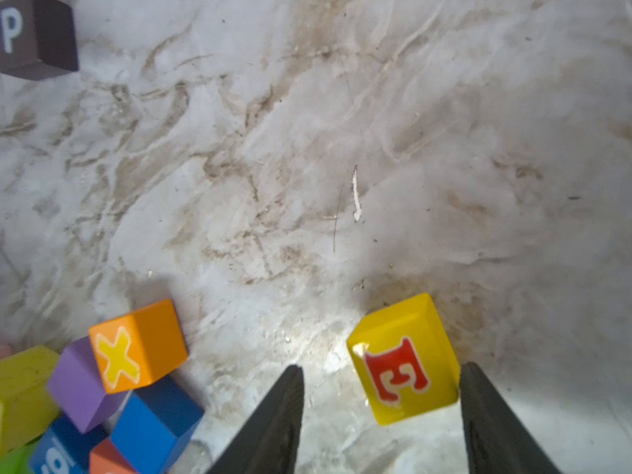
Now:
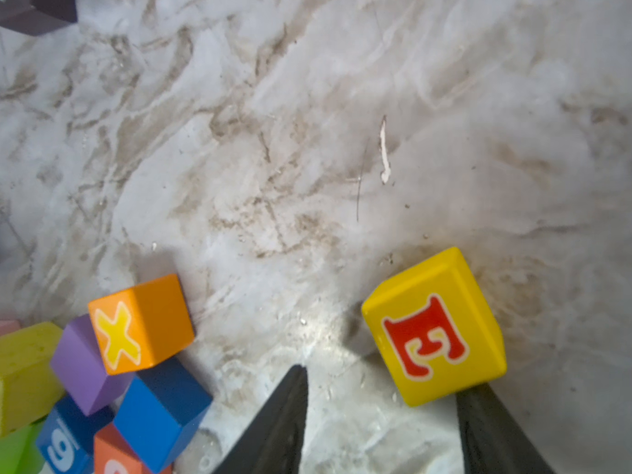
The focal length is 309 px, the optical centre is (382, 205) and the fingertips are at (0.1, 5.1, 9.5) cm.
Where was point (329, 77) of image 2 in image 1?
[309, 131]
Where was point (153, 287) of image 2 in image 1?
[151, 312]
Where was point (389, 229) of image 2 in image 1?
[361, 259]
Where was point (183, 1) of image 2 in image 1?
[180, 59]
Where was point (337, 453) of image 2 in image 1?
[318, 455]
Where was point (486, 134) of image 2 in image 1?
[437, 184]
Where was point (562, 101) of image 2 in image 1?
[494, 160]
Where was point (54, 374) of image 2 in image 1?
[51, 395]
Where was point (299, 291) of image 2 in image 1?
[284, 313]
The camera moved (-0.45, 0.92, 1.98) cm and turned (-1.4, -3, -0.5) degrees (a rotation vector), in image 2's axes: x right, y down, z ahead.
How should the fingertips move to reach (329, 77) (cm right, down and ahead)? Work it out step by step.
Same point in image 1: (309, 131)
Lens distortion: small
With the camera's turn undone = (309, 131) rotated by (1.4, 3, 0.5) degrees = (326, 123)
Parallax in y = 123 - 77 = 46 px
Pixels from centre = 123 - 205 = -82 px
Depth = (focal length * move down - pixels from centre * move ahead) / parallax = (309 * 0.92 - (-82) * 1.98) / 46 = (284.28 - (-162.36)) / 46 = 446.64 / 46 = 9.7 cm
Right of the camera ~ -1.7 cm
Down from the camera ~ -3.7 cm
From the fingertips = (right, down, depth) - fingertips = (-1.7, -3.7, 9.7) - (0.1, 5.1, 9.5) = (-1.8, -8.8, 0.2) cm
Between the fingers? no
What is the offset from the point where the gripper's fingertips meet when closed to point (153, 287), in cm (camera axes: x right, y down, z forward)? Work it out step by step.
Same point in image 1: (151, 312)
Lens distortion: small
With the camera's turn undone = (151, 312) rotated by (1.4, 3, 0.5) degrees = (176, 298)
Parallax in x = 176 - 153 = 23 px
Pixels from centre = 176 - 382 = -206 px
Depth = (focal length * move right - pixels from centre * move ahead) / parallax = (309 * (-0.45) - (-206) * 1.98) / 23 = (-139.05 - (-407.88)) / 23 = 268.83 / 23 = 11.7 cm
Right of the camera ~ -8.7 cm
Down from the camera ~ 2.9 cm
From the fingertips = (right, down, depth) - fingertips = (-8.7, 2.9, 11.7) - (0.1, 5.1, 9.5) = (-8.8, -2.2, 2.2) cm
Between the fingers? no
